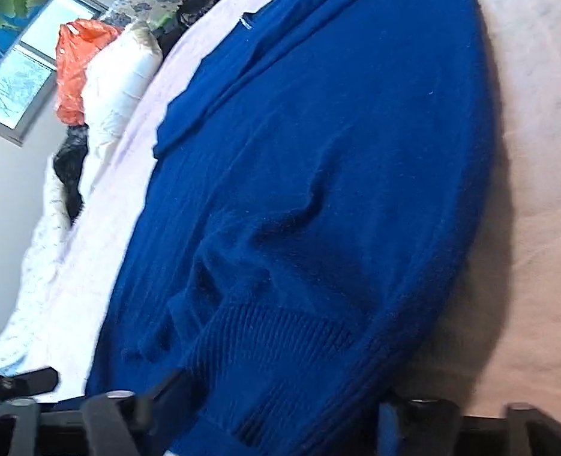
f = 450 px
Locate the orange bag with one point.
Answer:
x=77, y=62
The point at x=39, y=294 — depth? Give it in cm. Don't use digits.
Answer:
one hundred four centimetres
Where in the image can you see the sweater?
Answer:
x=338, y=159
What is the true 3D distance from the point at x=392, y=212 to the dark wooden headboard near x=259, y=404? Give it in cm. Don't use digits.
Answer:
no dark wooden headboard in this image
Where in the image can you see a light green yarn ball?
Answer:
not found
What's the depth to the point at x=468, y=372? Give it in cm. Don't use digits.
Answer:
thirteen centimetres
